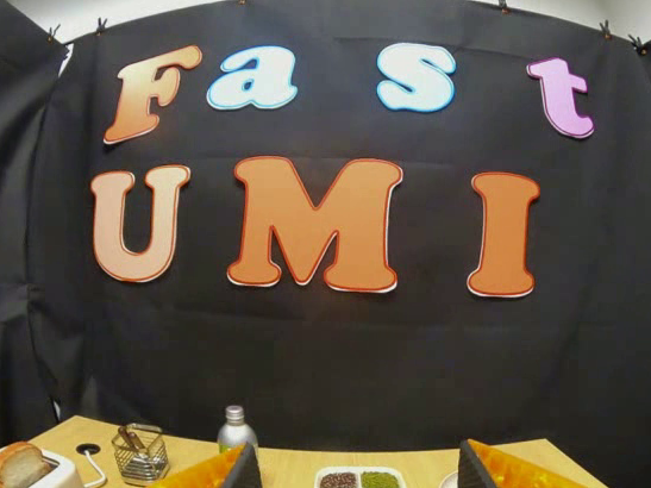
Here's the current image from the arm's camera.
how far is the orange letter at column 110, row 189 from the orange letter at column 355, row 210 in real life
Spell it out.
sixty-five centimetres
